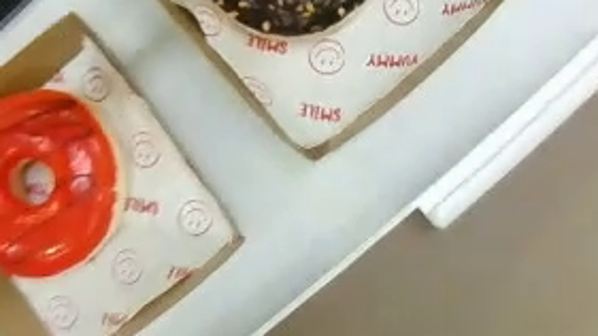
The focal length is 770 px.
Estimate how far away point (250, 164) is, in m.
0.380
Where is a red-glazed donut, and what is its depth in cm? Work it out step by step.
Pixel: (26, 237)
Edge pixels: (36, 92), (36, 277)
Size in the image = 277 - 92 = 185 px
Real size ≈ 9.2 cm
Distance = focal length · real size / size in the image = 770 · 9.2 / 185 = 38.3 cm
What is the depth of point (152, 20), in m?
0.390
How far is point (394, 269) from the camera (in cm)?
37.3
